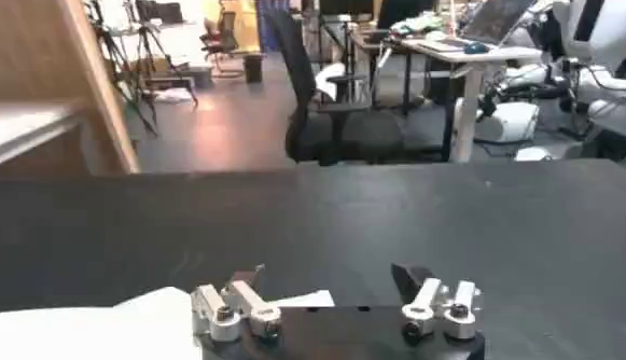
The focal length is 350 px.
Q: camera to point (578, 143) distance pls
A) 114 cm
B) 185 cm
A: B
Q: Which is the closer of the two, point (7, 181) or point (106, 289)?
A) point (106, 289)
B) point (7, 181)
A: A
Q: What's the range from the camera to point (126, 194)?
A) 26 cm
B) 51 cm
A: B
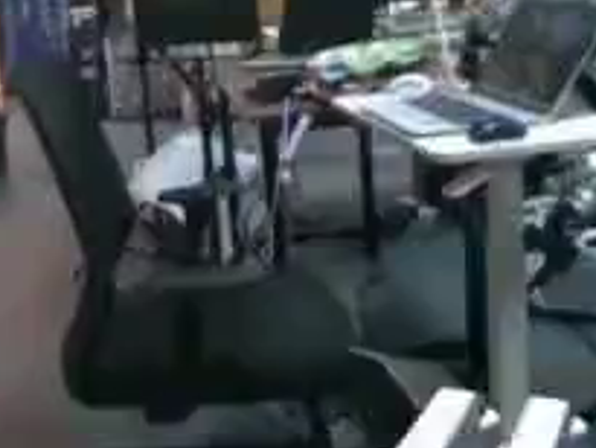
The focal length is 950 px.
Q: camera to point (556, 21) distance pls
A) 436 cm
B) 905 cm
C) 1880 cm
D) 210 cm
A: D
Q: Which is the closer of the two, point (562, 13) or point (21, 208)?
A) point (562, 13)
B) point (21, 208)
A: A
Q: What's the range from the camera to point (13, 365)?
A) 186 cm
B) 294 cm
A: B
